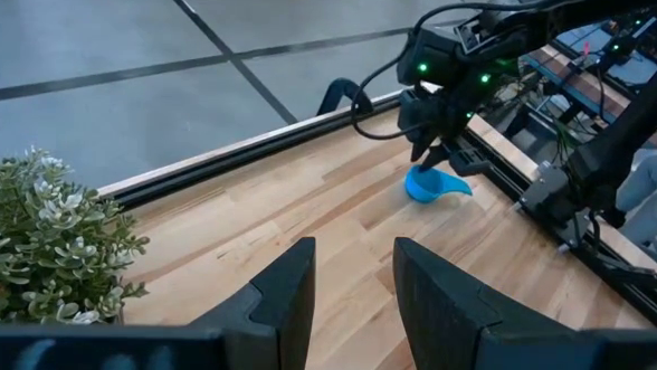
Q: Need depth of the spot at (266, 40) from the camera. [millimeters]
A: 2411 millimeters
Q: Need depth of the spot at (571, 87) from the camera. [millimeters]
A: 1503 millimeters
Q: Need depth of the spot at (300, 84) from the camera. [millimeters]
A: 2221 millimeters
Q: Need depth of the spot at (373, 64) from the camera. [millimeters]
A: 2717 millimeters
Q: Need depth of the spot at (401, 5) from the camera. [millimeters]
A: 3739 millimeters
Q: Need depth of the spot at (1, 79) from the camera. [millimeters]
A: 1512 millimeters
